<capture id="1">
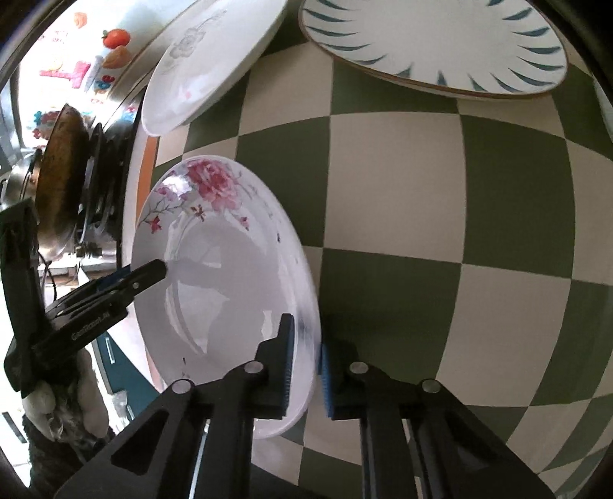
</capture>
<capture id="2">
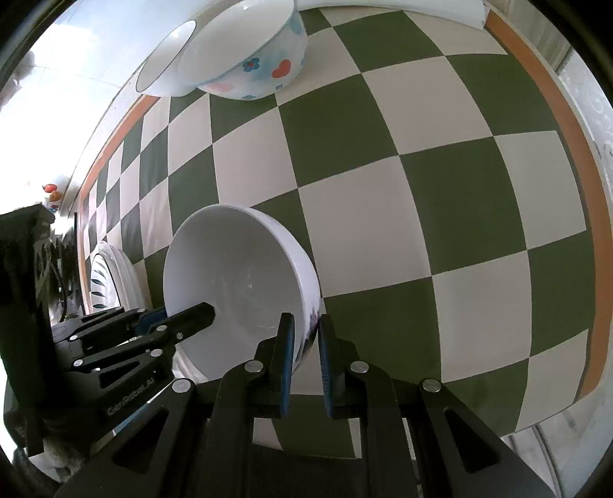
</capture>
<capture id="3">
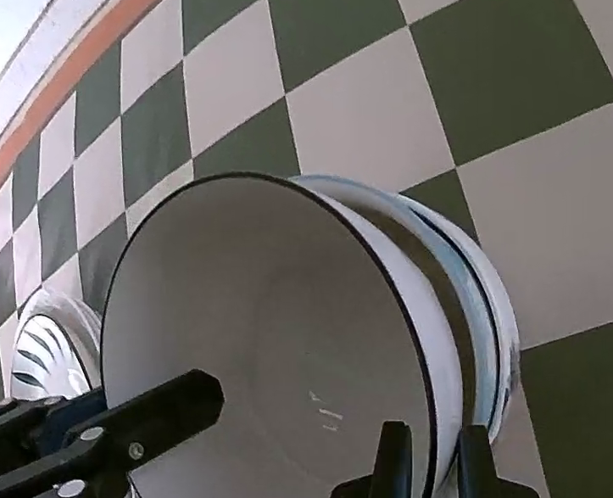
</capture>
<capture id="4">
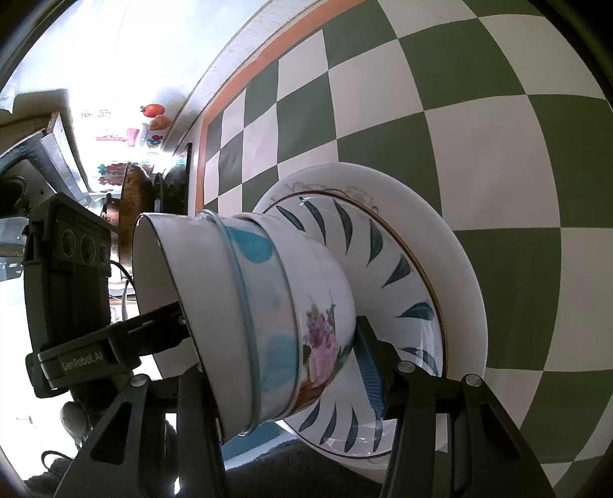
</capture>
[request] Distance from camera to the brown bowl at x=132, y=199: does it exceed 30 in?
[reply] Nope.
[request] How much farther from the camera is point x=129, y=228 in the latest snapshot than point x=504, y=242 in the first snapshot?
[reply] 12.3 in.
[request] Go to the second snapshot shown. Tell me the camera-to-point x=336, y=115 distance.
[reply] 6.2 in.
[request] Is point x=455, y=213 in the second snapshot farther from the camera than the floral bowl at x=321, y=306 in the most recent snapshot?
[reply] Yep.
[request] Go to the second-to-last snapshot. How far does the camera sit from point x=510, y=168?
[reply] 8.1 in.
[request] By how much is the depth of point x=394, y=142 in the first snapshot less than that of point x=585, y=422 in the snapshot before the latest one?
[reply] 2.5 in.
